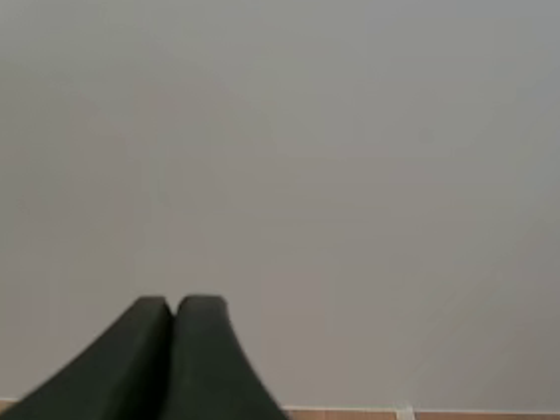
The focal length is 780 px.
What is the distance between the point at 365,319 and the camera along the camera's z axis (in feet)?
1.609

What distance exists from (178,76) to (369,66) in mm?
102

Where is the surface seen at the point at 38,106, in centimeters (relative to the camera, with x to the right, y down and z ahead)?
(-12.9, -5.6, 40.6)

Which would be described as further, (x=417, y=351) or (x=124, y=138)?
(x=417, y=351)

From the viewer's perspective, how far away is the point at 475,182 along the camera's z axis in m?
0.447

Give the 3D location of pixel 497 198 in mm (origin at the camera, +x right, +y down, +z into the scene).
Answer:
(126, -8, 453)

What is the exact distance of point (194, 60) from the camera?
15.70 inches

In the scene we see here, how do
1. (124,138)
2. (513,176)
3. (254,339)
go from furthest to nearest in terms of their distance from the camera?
(254,339)
(513,176)
(124,138)

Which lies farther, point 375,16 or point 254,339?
point 254,339

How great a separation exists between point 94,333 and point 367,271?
6.72 inches

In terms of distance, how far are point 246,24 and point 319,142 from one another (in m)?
0.079

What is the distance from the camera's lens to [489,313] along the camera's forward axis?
495 millimetres

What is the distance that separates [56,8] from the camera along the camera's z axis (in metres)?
0.380

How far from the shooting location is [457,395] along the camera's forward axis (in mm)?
526

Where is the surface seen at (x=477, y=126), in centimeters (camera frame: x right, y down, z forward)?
(10.9, -4.7, 42.9)

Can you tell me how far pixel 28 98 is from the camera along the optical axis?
0.404 meters

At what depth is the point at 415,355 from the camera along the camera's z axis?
507 mm

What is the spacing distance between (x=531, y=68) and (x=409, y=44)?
0.228 ft

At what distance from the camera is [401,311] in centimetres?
48.9

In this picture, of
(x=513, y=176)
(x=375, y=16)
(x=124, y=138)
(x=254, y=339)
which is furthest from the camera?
(x=254, y=339)

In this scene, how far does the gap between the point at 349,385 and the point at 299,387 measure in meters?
0.032

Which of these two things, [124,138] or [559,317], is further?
[559,317]

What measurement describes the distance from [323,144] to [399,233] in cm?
7.6
